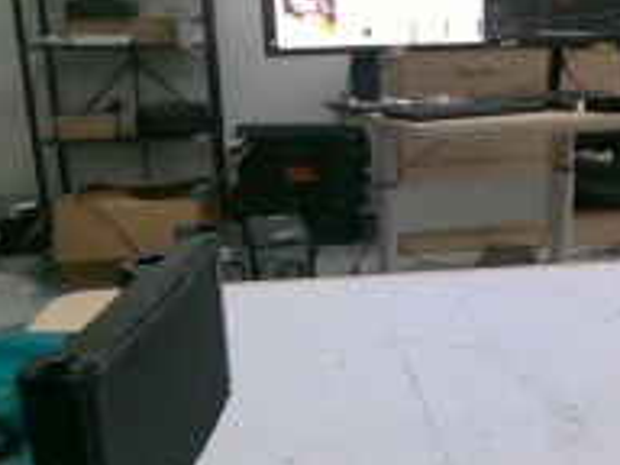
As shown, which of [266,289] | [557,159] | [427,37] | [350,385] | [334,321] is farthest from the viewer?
[557,159]

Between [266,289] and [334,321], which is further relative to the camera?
[266,289]

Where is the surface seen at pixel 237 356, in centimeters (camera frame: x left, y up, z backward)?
(3.6, -6.5, -37.6)

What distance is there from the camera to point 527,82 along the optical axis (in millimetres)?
2592

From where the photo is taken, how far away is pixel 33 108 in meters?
2.895

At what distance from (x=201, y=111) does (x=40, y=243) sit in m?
0.825

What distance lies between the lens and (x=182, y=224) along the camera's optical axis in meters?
2.541

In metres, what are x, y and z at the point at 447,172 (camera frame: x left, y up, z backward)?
(-0.520, 0.224, -2.594)

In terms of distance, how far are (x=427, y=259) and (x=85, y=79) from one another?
1.697 m

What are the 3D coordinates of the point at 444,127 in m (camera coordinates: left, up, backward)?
(-0.289, 0.224, -1.478)

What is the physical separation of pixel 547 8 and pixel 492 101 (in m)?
0.358

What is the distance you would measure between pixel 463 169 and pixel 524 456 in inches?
94.39

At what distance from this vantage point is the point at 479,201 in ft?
7.155

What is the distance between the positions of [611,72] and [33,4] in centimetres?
234.8

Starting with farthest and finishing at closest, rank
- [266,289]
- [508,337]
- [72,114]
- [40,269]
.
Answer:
1. [72,114]
2. [40,269]
3. [266,289]
4. [508,337]

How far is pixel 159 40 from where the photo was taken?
9.724 feet

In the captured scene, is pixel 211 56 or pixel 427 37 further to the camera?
pixel 211 56

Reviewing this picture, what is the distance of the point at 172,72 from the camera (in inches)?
126.47

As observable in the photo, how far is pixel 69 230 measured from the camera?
2.575 m

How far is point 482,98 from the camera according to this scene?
1.848 meters

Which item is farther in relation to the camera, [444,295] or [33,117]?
[33,117]

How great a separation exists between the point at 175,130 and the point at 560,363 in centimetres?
279.6

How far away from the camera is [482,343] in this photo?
1.220 ft
